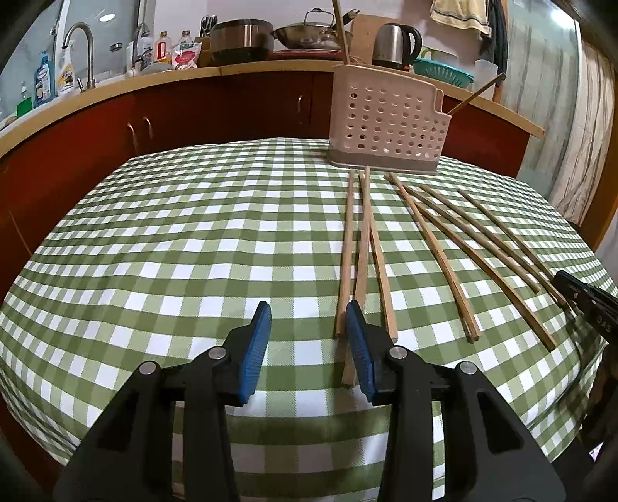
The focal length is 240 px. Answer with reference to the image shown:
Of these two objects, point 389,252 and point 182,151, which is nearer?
point 389,252

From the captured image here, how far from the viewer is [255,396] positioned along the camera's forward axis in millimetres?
98

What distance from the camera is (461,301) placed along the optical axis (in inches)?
5.58

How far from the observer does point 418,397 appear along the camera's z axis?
53 mm

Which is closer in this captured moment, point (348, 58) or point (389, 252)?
point (389, 252)

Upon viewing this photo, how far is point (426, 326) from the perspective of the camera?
13.4cm

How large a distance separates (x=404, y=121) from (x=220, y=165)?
269 millimetres

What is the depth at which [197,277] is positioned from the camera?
15.2cm

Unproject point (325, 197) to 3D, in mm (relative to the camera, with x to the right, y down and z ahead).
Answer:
(17, -55, 249)

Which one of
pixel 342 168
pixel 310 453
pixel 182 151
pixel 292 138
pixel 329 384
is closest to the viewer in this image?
pixel 310 453

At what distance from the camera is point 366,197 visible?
245mm

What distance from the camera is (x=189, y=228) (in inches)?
7.71

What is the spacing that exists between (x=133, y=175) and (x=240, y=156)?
7.34 inches

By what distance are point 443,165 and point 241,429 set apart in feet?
1.62

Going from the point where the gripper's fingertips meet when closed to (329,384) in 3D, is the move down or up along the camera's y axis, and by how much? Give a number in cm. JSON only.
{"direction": "down", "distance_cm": 3.3}

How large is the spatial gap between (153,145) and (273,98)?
418 mm

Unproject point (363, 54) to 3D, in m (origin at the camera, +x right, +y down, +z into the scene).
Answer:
(0.262, -0.951, 0.853)

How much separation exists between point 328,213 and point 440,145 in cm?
24.5

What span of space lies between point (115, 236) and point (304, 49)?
2.967 ft

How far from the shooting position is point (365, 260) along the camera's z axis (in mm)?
177

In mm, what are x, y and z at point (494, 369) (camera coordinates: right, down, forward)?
(120, 78, 104)

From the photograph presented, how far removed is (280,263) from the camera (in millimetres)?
170

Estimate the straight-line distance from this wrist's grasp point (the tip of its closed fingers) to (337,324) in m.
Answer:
0.02

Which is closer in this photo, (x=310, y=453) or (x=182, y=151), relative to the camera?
(x=310, y=453)

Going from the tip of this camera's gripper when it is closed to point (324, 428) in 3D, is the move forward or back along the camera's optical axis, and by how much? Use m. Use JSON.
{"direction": "back", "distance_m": 0.043}

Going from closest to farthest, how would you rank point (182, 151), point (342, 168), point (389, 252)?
point (389, 252), point (342, 168), point (182, 151)

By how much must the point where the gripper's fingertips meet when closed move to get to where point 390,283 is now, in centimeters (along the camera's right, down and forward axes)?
(5.7, -1.1, 2.9)
